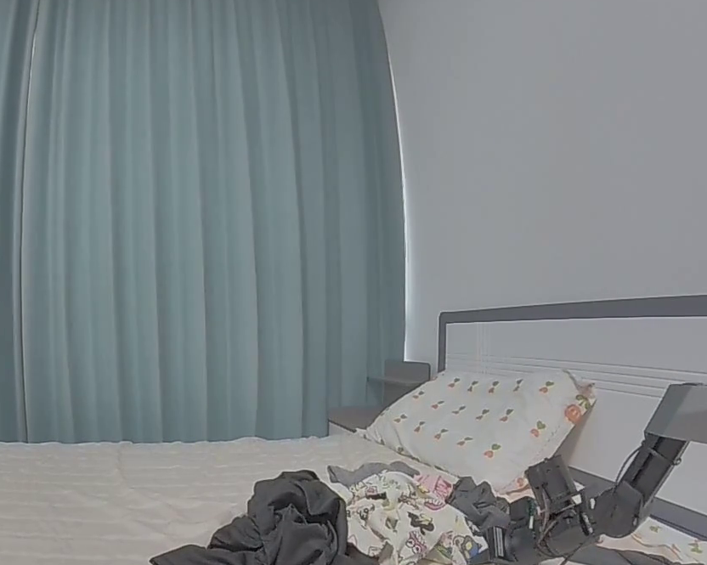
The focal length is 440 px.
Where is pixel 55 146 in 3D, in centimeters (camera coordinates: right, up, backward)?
(-116.6, 63.1, -154.3)

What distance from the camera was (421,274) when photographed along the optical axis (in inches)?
79.33

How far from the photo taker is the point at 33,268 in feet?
4.73

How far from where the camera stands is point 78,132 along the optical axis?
159.0cm

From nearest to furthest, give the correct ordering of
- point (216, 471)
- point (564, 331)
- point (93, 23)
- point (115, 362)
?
point (216, 471) → point (564, 331) → point (115, 362) → point (93, 23)

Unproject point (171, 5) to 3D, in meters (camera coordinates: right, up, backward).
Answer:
(-0.738, 1.350, -1.848)

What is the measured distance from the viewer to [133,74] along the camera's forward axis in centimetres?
172.4

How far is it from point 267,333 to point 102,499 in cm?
109.8

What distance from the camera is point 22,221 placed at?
143.9cm

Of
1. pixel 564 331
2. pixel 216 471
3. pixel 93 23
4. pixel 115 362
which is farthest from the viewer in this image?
pixel 93 23

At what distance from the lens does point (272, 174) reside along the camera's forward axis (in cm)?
191.4

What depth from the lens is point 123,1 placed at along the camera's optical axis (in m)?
1.76

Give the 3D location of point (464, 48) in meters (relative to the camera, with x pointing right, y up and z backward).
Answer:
(0.459, 0.885, -1.699)

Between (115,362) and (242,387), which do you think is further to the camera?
(242,387)

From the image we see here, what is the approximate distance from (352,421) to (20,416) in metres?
1.39

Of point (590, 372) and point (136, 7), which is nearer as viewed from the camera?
point (590, 372)

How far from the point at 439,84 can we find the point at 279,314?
116.9cm

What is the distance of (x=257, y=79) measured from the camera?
6.409 feet

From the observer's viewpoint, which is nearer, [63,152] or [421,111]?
[63,152]

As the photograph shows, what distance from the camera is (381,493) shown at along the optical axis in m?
0.73

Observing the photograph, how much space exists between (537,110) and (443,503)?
1179 millimetres

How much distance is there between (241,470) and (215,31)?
1.91 metres

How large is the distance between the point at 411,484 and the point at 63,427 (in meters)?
1.41
